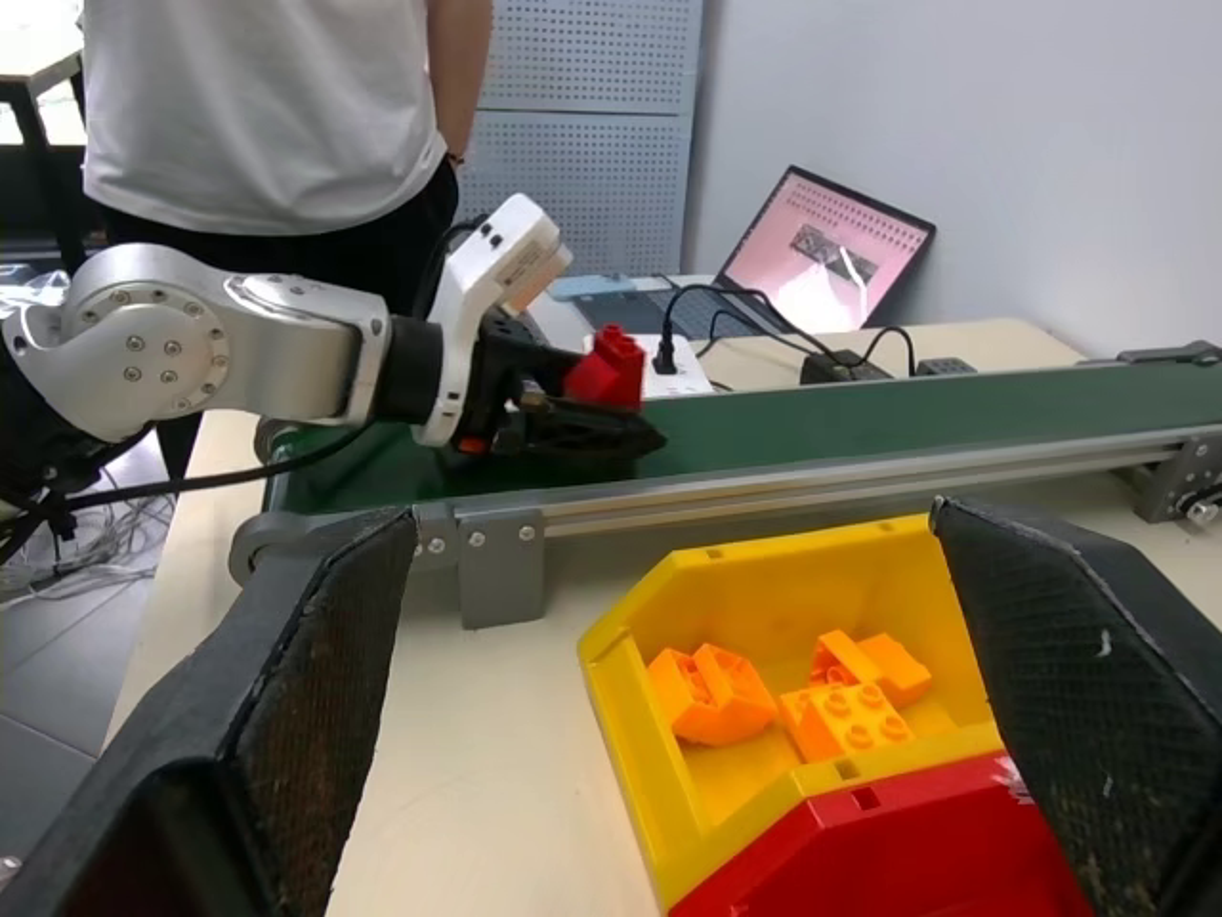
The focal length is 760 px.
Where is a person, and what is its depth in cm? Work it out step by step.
Position in the image: (268, 115)
Endpoints: (84, 156), (463, 156)
Apparent size = 463 - 84 = 379 px
True size ~ 40.9 cm
Depth = focal length * true size / apparent size = 760 * 40.9 / 379 = 82.0 cm
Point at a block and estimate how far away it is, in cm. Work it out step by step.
Position in the image: (611, 360)
Endpoints: (599, 405), (614, 326)
Apparent size = sqrt((614 - 599)**2 + (405 - 326)**2) = 80 px
True size ~ 4.2 cm
Depth = focal length * true size / apparent size = 760 * 4.2 / 80 = 39.9 cm
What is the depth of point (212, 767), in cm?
5.5
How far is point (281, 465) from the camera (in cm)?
34.9
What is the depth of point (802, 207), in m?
1.172
